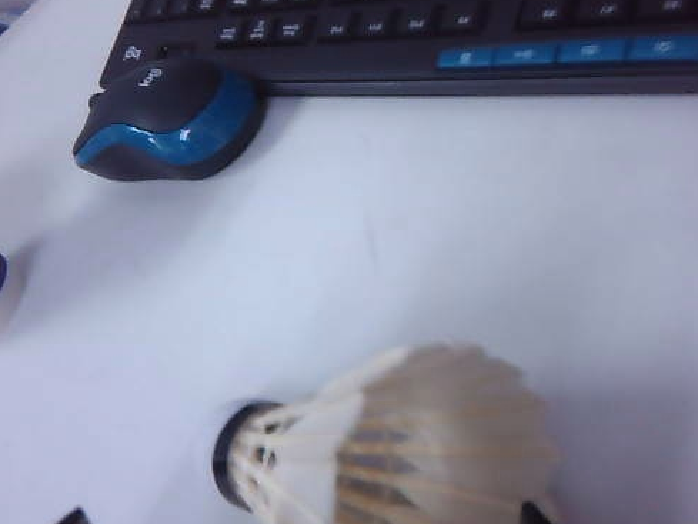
I want to know how far the spot at x=110, y=279 is from the camera. (in meters) A rough figure will do. -> 0.27 metres
I want to know how far the spot at x=281, y=77 is from the camera. (in meters) A rough figure will do. -> 0.28 metres
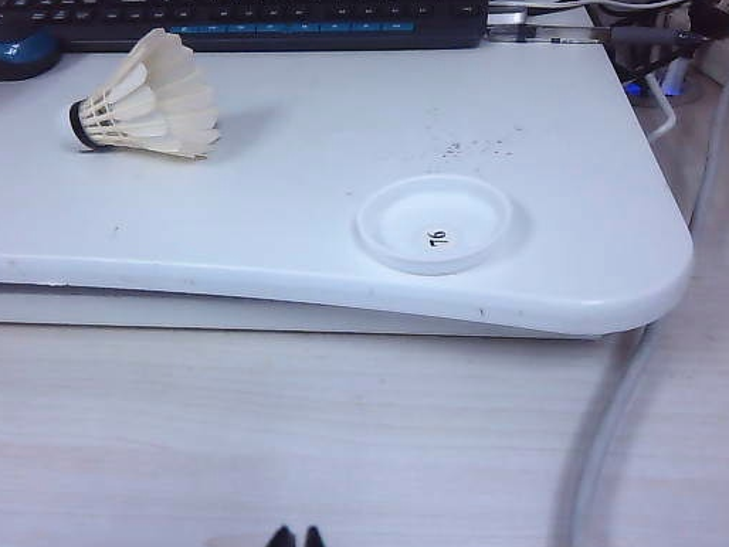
I want to know how far the spot at x=650, y=488 is from the camera. (in meters) A rough figure will do. -> 0.25 metres
I want to know how far the spot at x=24, y=546 is from the camera. (in meters) A rough figure will do. -> 0.25 metres
